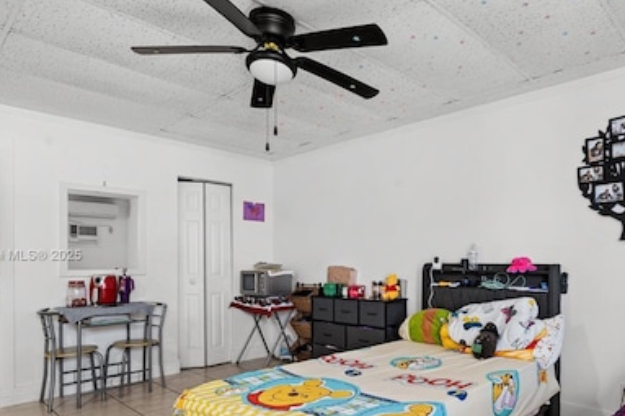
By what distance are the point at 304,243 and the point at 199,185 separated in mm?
1402

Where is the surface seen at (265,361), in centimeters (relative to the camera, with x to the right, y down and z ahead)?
(-56, 197, 574)

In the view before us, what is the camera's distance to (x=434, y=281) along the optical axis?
13.1 feet

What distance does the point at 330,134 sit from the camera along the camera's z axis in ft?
16.7

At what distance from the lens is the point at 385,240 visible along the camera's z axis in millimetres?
4696

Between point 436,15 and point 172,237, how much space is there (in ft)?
12.8

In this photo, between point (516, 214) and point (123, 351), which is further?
point (123, 351)

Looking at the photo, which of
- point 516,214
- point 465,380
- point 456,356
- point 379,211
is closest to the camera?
point 465,380

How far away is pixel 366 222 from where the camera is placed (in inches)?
195

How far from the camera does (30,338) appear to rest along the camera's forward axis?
4613 mm

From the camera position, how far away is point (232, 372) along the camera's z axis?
5218 mm

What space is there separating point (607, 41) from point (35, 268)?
16.8 feet

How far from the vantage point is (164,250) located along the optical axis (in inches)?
212

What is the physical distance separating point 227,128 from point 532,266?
11.0 ft

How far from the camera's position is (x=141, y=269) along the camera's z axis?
17.1ft

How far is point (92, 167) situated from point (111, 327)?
1637 millimetres

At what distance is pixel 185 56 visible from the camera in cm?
343

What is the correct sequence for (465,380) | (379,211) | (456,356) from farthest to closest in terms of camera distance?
(379,211) > (456,356) > (465,380)

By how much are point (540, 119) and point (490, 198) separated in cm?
76

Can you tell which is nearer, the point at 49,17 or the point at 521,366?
the point at 521,366

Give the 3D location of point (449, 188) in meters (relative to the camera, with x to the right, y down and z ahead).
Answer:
(1.31, -0.18, 4.13)

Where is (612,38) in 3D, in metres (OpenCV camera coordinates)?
(1.90, -1.08, 2.67)
